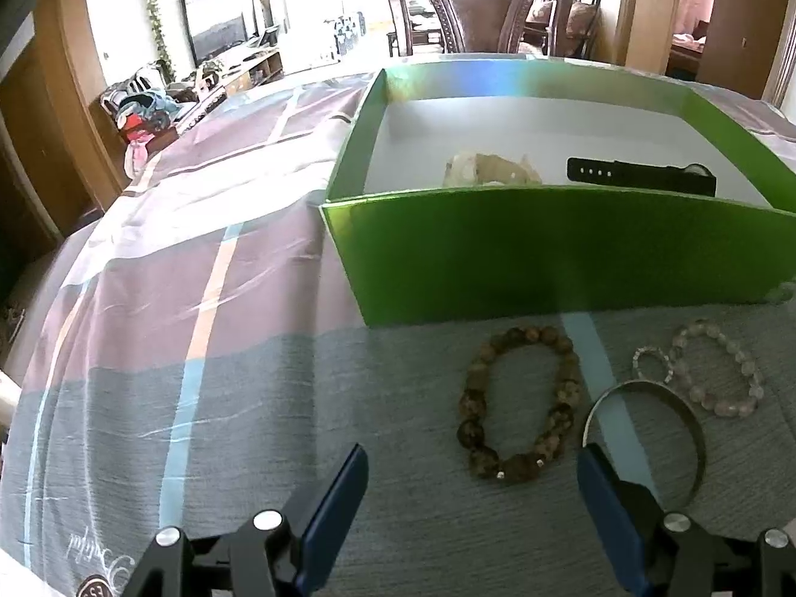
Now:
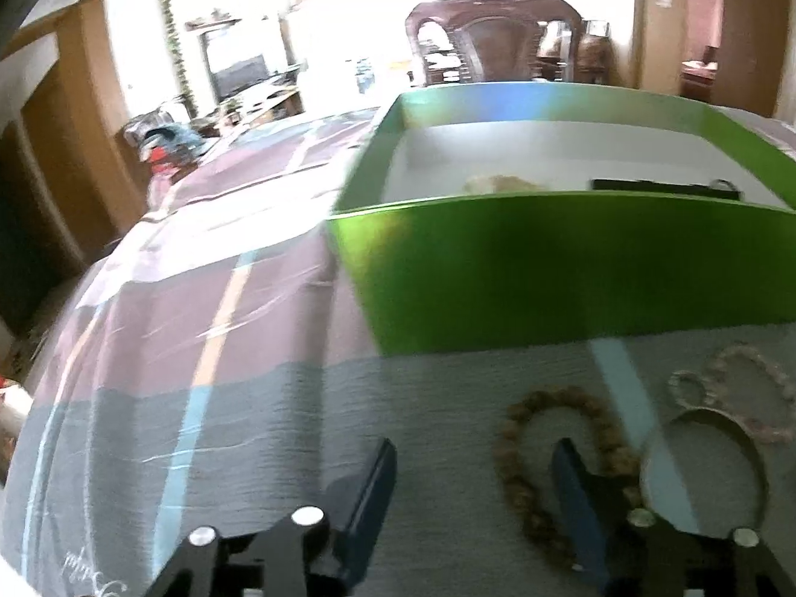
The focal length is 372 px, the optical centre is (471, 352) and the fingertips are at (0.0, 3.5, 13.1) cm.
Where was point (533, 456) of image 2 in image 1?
[507, 419]
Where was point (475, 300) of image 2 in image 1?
[456, 278]
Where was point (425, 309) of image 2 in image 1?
[409, 286]
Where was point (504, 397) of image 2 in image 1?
[481, 365]
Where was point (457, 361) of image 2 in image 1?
[439, 332]
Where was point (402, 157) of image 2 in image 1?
[385, 130]
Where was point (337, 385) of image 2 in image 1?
[326, 354]
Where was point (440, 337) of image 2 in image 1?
[423, 310]
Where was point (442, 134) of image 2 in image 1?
[424, 107]
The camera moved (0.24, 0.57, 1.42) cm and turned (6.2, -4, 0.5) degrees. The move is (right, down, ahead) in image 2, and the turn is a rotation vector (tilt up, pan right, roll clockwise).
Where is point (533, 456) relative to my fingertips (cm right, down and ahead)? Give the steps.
Match in image 1: (507, 419)
Lens distortion: small
With the camera's turn undone = (507, 419) rotated by (-6.2, 4, -0.5) degrees = (536, 462)
Parallax in y = 462 − 456 = 6 px, too small to triangulate
Depth by eye ≈ 13.1 cm
Right of the camera ≈ 2.3 cm
Down from the camera ≈ 3.8 cm
Offset = (right, down, depth) − fingertips = (2.3, 3.8, 13.1) − (0.0, 3.5, 13.1) = (2.3, 0.3, 0.0) cm
Would the fingertips close on that exact spot? maybe
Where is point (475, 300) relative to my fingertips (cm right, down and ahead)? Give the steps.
Match in image 1: (456, 278)
Lens distortion: small
With the camera's turn undone = (456, 278) rotated by (-6.2, 4, -0.5) degrees = (482, 319)
Parallax in y = 319 − 300 = 19 px
Pixels from centre = 319 − 352 = -33 px
Depth = (focal length × move down − pixels from centre × move ahead) ÷ parallax = (372 × 0.57 − (-33) × 1.42) ÷ 19 = (212.04 − (-46.86)) ÷ 19 = 258.9 ÷ 19 = 13.6 cm
Right of the camera = (x − centre x) × depth ÷ focal length = (475 − 471) × 13.6 ÷ 372 = 0.1 cm
Down from the camera = (y − centre y) × depth ÷ focal length = (300 − 352) × 13.6 ÷ 372 = -1.9 cm
Offset = (right, down, depth) − fingertips = (0.1, -1.9, 13.6) − (0.0, 3.5, 13.1) = (0.1, -5.4, 0.5) cm
Would the fingertips close on that exact spot? no
